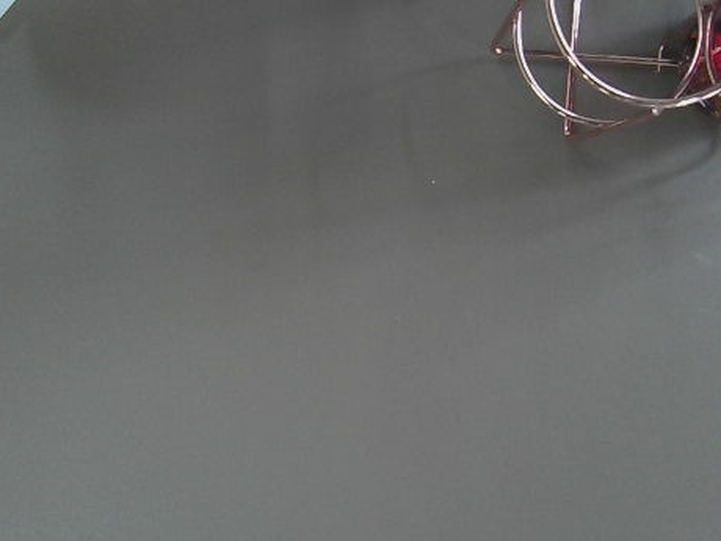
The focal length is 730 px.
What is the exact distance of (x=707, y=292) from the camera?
387 millimetres

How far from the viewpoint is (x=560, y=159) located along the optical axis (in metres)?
0.38

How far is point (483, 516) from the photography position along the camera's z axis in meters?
0.39

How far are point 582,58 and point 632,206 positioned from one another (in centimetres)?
8.3

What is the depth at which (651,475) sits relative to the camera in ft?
1.29

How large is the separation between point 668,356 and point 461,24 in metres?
0.21

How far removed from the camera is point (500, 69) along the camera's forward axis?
1.250 ft

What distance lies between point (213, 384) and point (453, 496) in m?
0.14

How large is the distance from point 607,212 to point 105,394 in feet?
0.93

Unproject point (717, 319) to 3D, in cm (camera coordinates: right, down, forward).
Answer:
(19.2, 2.6, 38.8)

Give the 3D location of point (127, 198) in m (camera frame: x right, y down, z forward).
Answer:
(-0.121, -0.038, 0.384)

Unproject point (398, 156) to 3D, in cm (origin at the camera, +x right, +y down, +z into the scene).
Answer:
(2.0, -6.1, 38.3)

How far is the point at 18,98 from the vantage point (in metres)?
0.38

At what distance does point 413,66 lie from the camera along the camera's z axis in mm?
381

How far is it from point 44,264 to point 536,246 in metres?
0.26

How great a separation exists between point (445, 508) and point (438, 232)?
14.8 centimetres

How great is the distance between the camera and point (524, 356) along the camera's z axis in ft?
1.28

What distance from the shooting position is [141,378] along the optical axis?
39.0 cm
